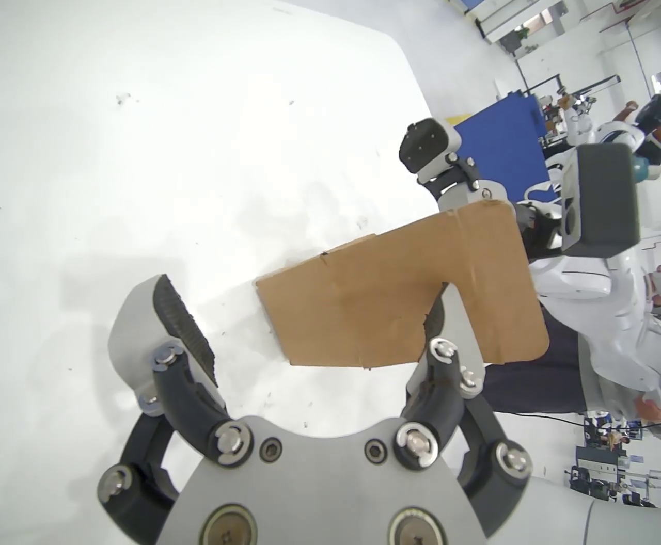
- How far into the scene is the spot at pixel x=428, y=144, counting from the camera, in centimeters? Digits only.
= 22.3
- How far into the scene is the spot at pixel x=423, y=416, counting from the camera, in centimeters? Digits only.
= 6.7
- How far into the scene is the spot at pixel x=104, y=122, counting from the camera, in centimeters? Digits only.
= 16.4
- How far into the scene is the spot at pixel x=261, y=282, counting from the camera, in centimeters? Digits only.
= 20.7
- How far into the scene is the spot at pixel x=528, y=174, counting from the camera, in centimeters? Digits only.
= 106.6
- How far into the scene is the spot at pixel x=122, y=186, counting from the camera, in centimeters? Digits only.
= 16.6
